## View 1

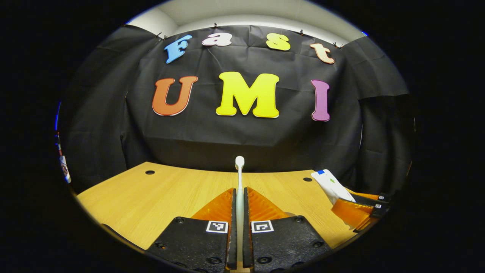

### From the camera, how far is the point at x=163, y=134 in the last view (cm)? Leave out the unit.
57.9

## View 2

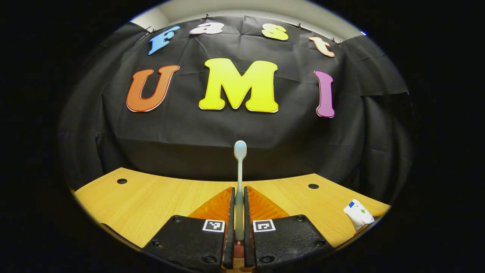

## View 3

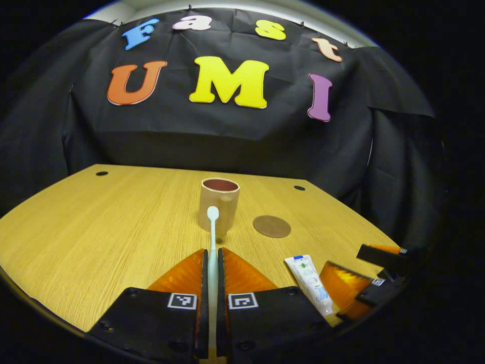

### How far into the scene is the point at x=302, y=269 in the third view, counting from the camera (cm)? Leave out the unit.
21.2

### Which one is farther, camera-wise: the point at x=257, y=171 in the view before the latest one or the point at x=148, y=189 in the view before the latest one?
point at x=257, y=171 in the view before the latest one

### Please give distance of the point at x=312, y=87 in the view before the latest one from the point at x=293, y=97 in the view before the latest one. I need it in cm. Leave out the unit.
14.7

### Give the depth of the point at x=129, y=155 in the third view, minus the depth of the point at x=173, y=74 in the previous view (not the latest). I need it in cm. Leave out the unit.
15.8

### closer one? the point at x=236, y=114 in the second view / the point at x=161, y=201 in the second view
point at x=161, y=201 in the second view

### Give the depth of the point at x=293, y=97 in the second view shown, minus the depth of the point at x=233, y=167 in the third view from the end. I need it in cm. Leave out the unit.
-14.1

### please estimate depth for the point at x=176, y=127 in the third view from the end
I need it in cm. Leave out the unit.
58.4

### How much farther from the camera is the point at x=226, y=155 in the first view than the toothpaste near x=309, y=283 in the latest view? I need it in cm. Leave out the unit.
43.5

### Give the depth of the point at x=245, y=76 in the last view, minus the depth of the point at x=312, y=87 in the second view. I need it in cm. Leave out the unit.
8.7

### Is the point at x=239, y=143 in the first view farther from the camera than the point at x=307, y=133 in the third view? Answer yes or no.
No.

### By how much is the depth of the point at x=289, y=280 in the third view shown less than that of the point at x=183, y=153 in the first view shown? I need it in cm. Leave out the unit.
39.5

